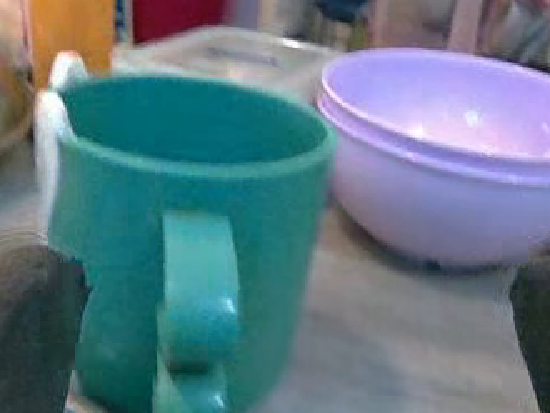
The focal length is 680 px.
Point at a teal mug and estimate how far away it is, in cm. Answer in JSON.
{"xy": [182, 262], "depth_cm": 14.2}
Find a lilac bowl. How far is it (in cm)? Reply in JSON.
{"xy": [470, 152], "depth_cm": 26.0}
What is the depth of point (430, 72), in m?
0.36
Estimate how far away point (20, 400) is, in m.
0.07
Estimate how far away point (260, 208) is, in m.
0.16
